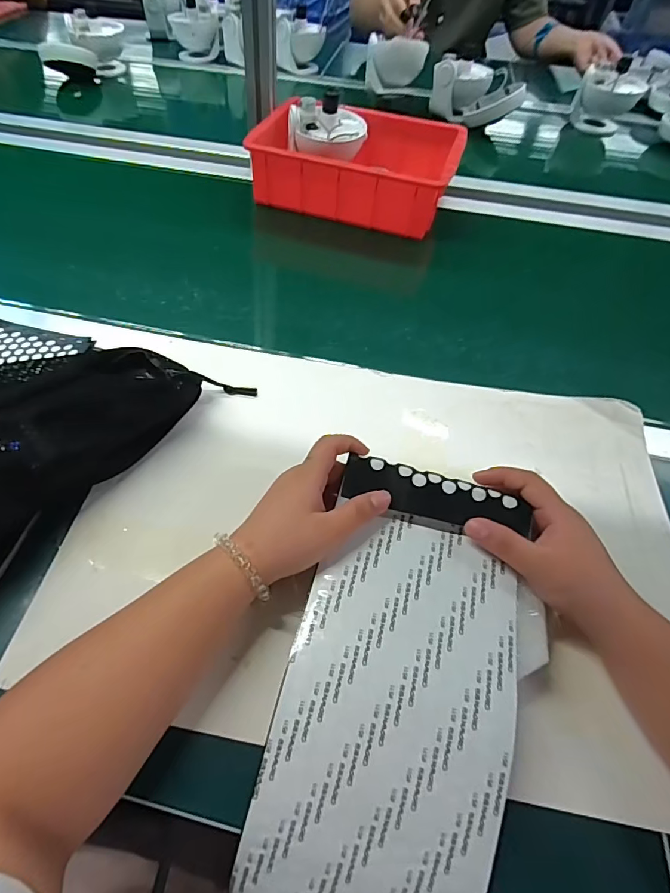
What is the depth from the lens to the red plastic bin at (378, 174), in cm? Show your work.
Opposite edges: (242, 142), (449, 184)
Actual span across the line of sight: about 32.4 cm
Apparent span = sqrt((449 - 242)^2 + (184 - 142)^2) = 211 px
Focal length: about 440 px
Depth = focal length * actual span / apparent span = 440 * 32.4 / 211 = 67.6 cm
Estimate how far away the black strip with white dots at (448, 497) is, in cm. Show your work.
Opposite edges: (341, 475), (535, 528)
Actual span across the line of sight: about 14.9 cm
Apparent span = sqrt((535 - 341)^2 + (528 - 475)^2) = 201 px
Depth = focal length * actual span / apparent span = 440 * 14.9 / 201 = 32.6 cm
